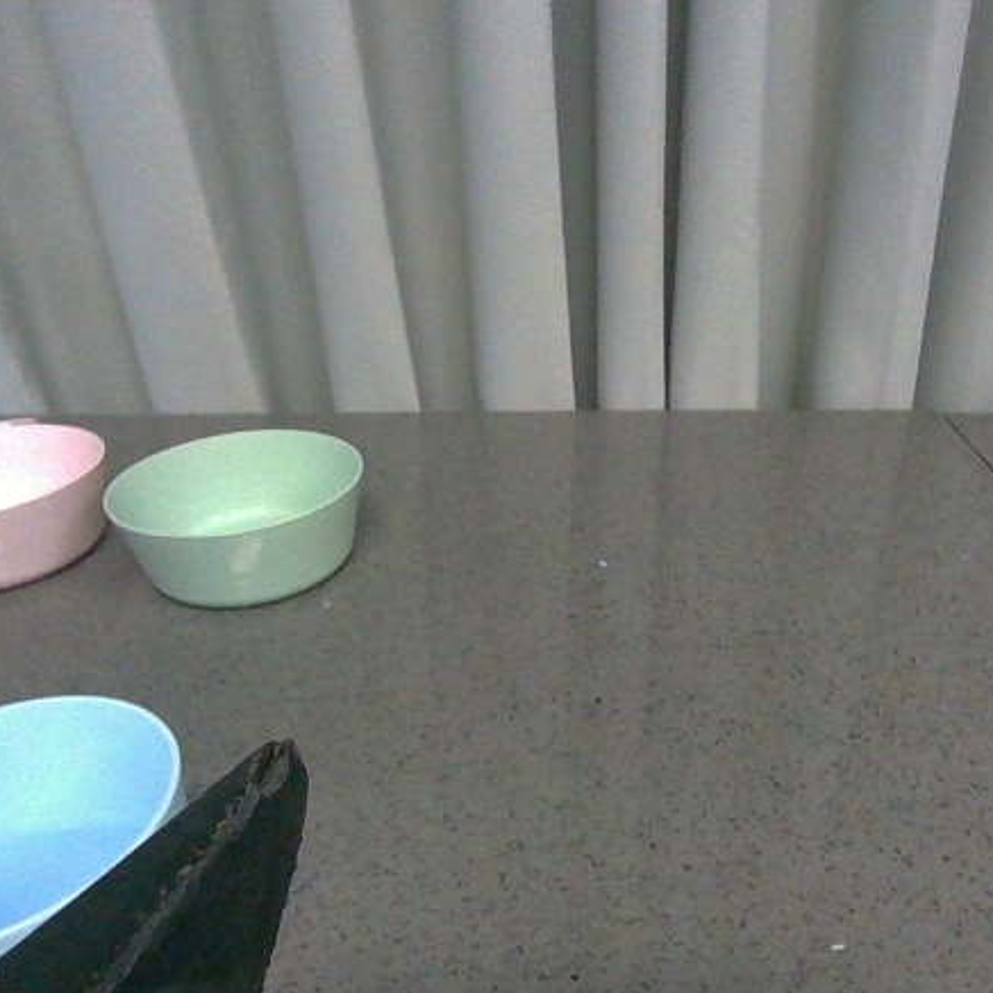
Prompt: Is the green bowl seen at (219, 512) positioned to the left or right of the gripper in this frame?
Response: Left

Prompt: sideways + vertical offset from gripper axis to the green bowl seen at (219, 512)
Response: Left by 19.5 centimeters / down by 14.9 centimeters

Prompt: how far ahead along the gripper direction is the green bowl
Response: 34.8 centimeters

